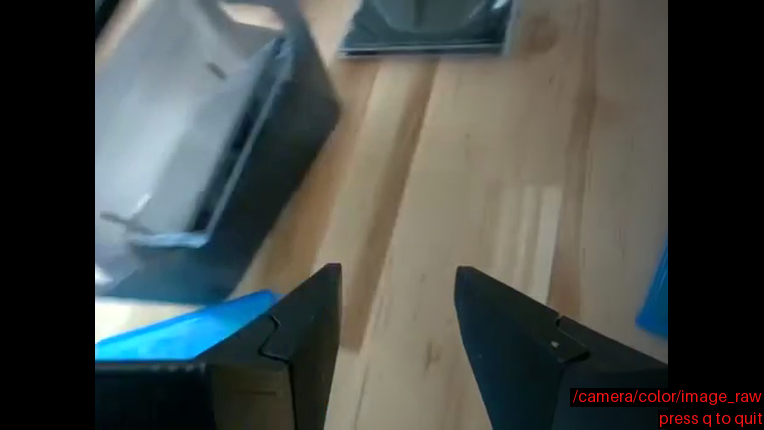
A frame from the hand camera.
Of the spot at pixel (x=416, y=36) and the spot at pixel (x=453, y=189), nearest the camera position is the spot at pixel (x=453, y=189).
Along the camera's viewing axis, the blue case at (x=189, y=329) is 0.23 m out.
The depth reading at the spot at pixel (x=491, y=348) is 0.08 m.
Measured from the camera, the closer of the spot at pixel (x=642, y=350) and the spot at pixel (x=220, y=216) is the spot at pixel (x=642, y=350).
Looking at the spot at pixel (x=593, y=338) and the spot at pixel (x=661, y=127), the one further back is the spot at pixel (x=661, y=127).
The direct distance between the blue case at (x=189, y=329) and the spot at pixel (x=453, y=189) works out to 0.18 m.
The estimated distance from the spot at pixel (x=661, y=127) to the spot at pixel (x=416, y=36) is 0.17 m.
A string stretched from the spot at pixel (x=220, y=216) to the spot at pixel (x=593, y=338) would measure 0.18 m.
